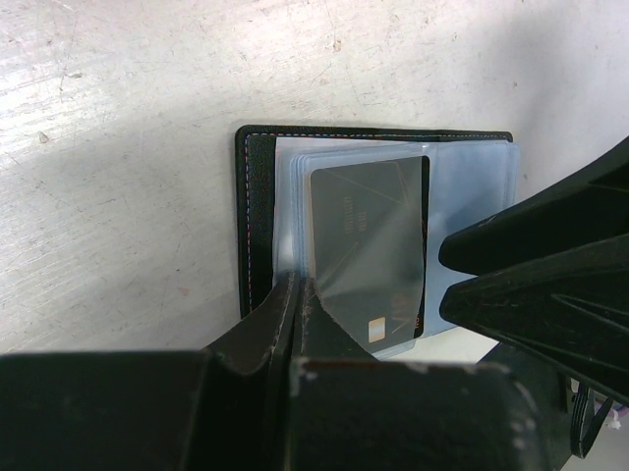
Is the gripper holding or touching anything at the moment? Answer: The black gripper reaches over the card holder, but it isn't clear whether it is touching it.
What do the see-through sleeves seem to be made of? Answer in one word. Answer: Plastic
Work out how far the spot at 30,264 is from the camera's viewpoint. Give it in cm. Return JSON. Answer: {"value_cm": 11.1}
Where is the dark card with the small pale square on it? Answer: It is inside a clear sleeve of the open card holder.
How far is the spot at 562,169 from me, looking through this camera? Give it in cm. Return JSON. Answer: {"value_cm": 24.6}
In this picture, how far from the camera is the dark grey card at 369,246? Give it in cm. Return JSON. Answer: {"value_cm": 15.8}
